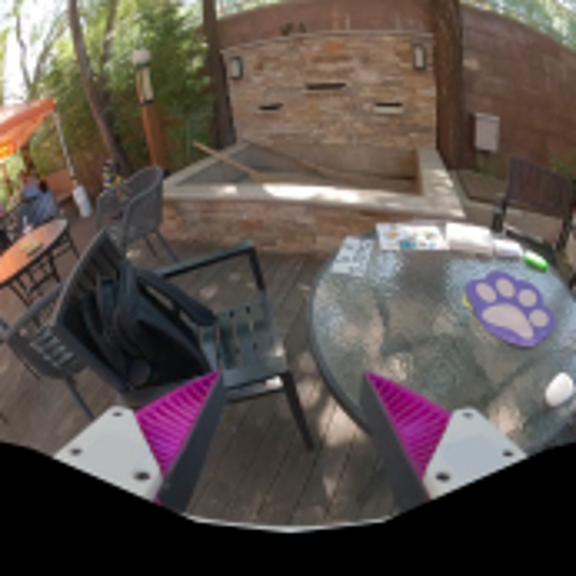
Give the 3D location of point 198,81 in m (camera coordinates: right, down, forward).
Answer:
(-1.080, -2.419, 2.681)

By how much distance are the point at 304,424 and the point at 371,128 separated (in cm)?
318.9

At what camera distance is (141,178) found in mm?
1892

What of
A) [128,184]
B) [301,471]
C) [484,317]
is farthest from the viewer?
[128,184]

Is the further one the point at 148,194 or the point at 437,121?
the point at 437,121

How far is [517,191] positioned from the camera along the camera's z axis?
126.2 centimetres

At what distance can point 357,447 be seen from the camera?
3.426ft

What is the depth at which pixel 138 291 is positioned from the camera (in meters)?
0.681

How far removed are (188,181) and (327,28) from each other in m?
2.539

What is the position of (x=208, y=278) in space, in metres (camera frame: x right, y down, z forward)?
(-0.577, -0.068, 2.055)

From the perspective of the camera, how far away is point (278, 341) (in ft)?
3.091

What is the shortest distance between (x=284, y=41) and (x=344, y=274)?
333.8 cm

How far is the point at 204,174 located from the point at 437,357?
290.5 cm

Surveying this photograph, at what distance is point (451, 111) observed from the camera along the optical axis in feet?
7.593

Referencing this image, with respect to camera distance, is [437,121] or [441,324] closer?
[441,324]

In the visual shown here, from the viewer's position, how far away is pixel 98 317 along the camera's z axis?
0.630 metres

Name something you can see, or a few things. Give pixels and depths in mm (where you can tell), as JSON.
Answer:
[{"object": "orange umbrella", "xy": [1, 138]}, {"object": "round glass table", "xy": [417, 314]}, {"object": "brick wall", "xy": [334, 98], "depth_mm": 2816}]

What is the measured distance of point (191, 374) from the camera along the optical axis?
2.501ft
